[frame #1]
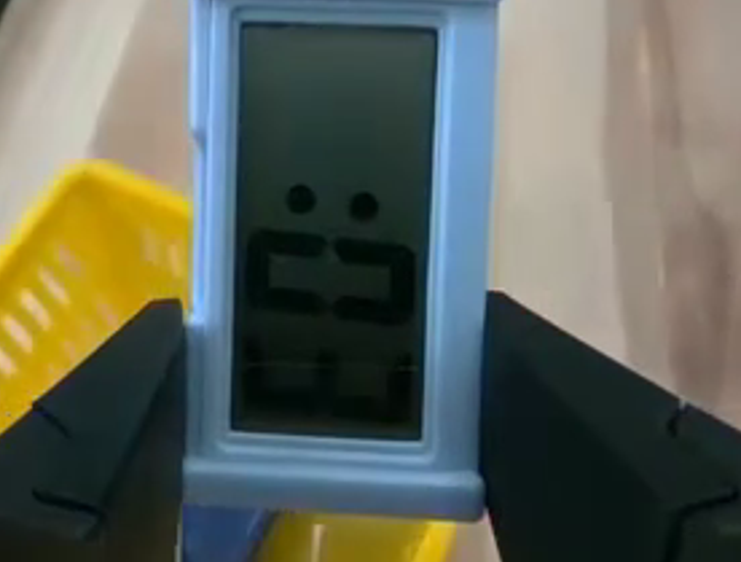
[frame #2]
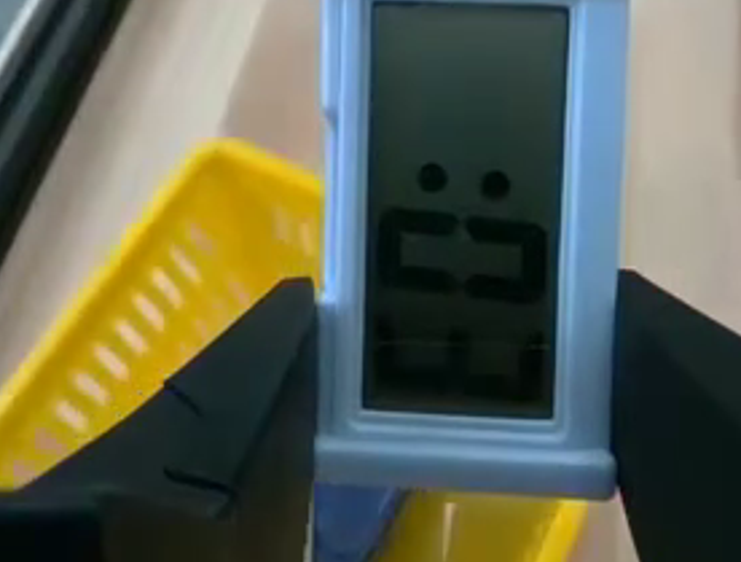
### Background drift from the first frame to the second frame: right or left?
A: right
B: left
A

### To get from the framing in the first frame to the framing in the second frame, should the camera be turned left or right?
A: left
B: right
A

